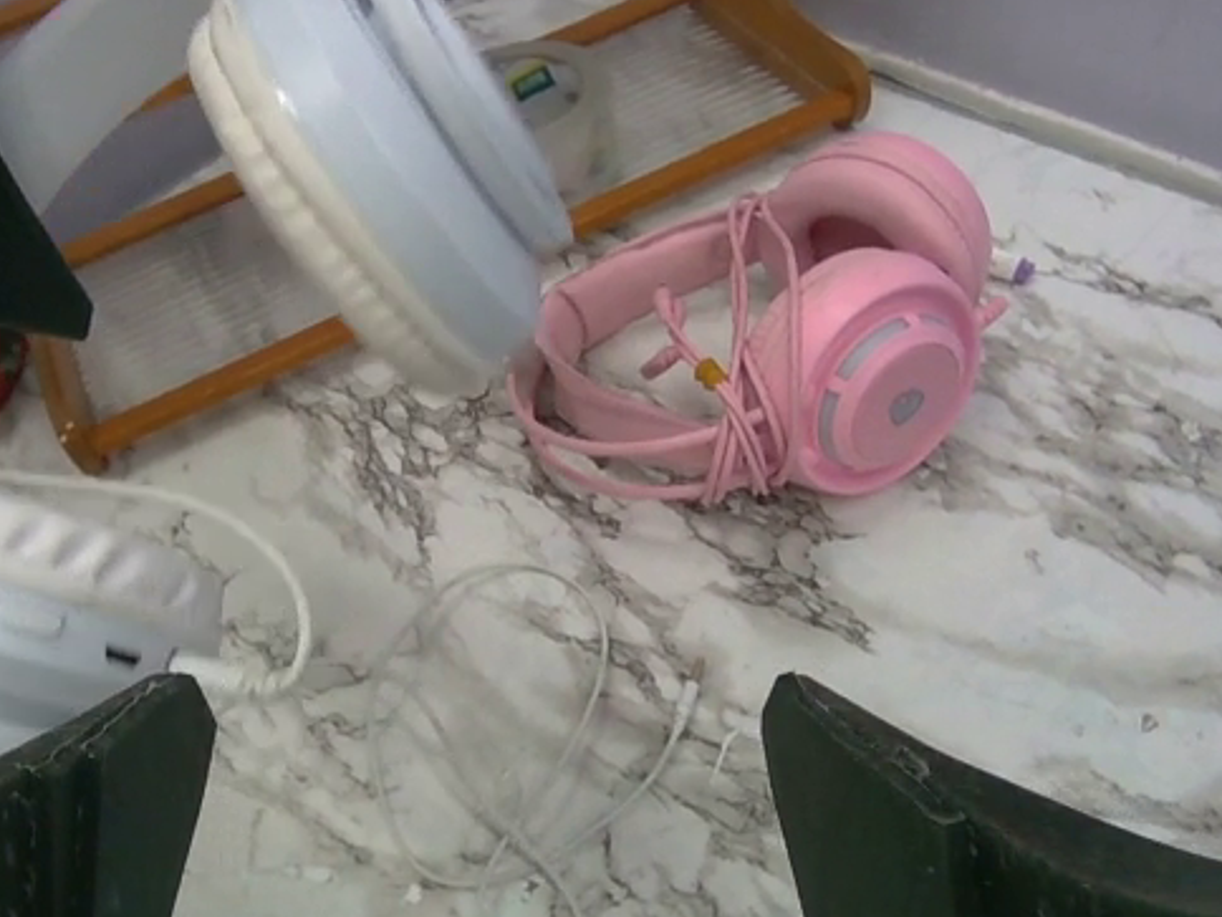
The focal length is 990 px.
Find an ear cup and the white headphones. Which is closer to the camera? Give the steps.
Ear cup: pixel (884, 185), depth ~ 41.0 cm
White headphones: pixel (385, 155), depth ~ 17.9 cm
Compare the depths: 17.9 < 41.0
Closer: white headphones
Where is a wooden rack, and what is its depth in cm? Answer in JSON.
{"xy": [748, 23], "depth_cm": 62.9}
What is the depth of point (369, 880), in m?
0.394
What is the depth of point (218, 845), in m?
0.413
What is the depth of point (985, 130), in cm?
57.2
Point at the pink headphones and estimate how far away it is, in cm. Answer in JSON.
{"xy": [849, 377], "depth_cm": 38.6}
